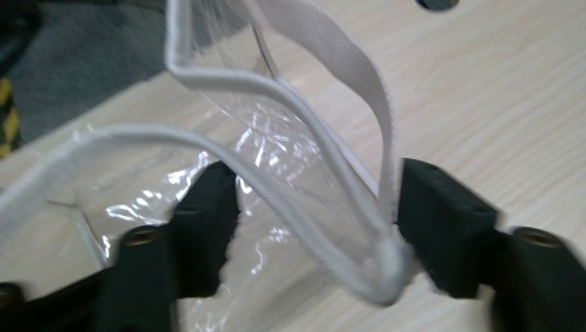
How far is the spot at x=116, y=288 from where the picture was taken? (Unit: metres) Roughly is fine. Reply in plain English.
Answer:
The spot at x=116, y=288 is at a depth of 0.05 m.
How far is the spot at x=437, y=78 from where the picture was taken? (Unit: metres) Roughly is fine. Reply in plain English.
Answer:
The spot at x=437, y=78 is at a depth of 0.30 m.
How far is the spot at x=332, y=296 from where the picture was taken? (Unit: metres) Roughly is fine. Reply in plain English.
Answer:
The spot at x=332, y=296 is at a depth of 0.25 m.
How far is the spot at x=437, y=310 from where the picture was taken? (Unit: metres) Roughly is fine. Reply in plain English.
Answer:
The spot at x=437, y=310 is at a depth of 0.24 m.
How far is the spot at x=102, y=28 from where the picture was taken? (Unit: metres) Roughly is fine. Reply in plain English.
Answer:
The spot at x=102, y=28 is at a depth of 1.20 m.
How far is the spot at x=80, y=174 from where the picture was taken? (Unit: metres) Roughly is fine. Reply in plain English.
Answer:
The spot at x=80, y=174 is at a depth of 0.31 m.
